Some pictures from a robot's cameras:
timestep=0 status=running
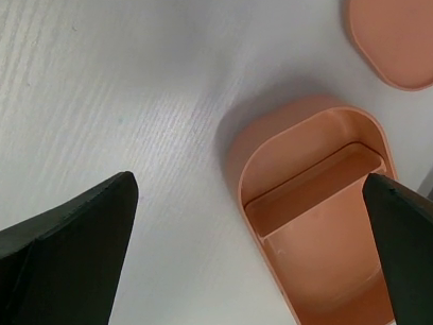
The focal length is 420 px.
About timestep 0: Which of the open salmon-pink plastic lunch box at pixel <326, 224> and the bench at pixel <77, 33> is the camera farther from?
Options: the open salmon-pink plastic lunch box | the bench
the open salmon-pink plastic lunch box
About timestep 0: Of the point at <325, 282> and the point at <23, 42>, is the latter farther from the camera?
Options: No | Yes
No
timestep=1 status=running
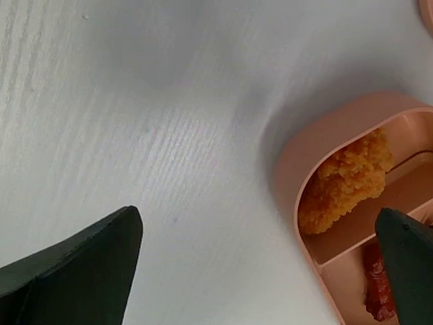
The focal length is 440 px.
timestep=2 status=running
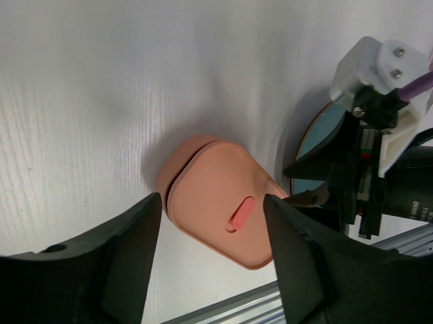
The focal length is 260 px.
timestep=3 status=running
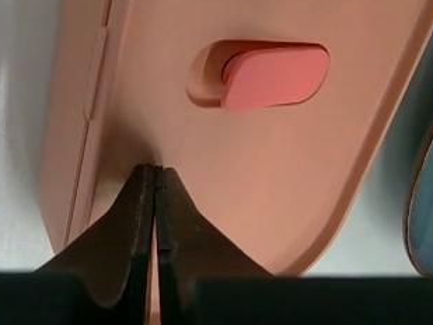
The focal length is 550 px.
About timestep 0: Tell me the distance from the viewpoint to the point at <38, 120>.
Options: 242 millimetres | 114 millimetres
242 millimetres
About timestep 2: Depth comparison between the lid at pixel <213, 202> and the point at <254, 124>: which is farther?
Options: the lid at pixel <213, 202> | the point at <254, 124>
the point at <254, 124>
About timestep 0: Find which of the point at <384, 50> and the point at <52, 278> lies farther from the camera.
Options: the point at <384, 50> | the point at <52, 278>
the point at <384, 50>
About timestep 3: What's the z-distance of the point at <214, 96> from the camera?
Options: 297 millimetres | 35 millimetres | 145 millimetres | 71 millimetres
145 millimetres
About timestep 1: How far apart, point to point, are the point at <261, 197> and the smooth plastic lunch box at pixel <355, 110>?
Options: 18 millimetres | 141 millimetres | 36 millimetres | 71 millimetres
71 millimetres
